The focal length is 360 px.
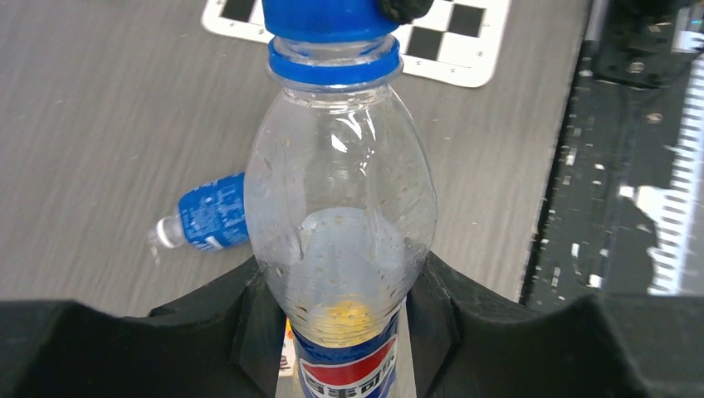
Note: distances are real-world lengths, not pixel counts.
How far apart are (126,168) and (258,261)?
15.12 inches

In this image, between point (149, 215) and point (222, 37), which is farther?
point (222, 37)

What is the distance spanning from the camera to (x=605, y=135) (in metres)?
0.364

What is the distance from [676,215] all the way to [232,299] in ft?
1.424

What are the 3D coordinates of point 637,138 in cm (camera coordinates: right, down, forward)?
(28.9, -6.2, 36.0)

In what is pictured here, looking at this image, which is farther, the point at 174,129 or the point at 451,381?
the point at 174,129

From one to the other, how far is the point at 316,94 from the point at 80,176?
450mm

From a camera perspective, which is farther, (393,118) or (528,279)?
(528,279)

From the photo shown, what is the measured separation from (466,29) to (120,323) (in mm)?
434

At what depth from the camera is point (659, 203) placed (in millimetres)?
349

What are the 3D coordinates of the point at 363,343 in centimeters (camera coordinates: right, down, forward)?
(0.3, 4.4, 11.0)

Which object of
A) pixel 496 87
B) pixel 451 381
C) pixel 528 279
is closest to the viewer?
pixel 451 381

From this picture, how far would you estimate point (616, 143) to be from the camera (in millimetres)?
362

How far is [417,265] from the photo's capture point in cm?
10.2

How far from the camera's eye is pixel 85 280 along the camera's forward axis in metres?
0.387

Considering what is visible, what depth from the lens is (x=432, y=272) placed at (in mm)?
100

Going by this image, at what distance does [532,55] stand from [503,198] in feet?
0.531

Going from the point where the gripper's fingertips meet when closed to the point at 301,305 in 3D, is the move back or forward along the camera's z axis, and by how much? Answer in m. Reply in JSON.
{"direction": "back", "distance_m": 0.052}

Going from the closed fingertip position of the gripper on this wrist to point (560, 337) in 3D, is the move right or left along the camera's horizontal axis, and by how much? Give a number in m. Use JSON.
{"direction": "right", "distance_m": 0.027}

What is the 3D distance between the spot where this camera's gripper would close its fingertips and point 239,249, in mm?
259

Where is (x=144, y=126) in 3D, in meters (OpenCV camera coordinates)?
(-0.238, -0.084, 0.409)

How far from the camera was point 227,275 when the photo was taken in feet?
0.322

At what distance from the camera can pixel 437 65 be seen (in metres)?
0.391

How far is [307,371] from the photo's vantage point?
0.430ft

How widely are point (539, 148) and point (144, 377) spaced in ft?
1.308

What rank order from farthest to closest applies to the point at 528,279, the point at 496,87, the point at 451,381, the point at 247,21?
the point at 247,21, the point at 496,87, the point at 528,279, the point at 451,381

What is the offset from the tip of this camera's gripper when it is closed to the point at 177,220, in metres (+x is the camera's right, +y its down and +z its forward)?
(-0.162, 0.001, 0.189)
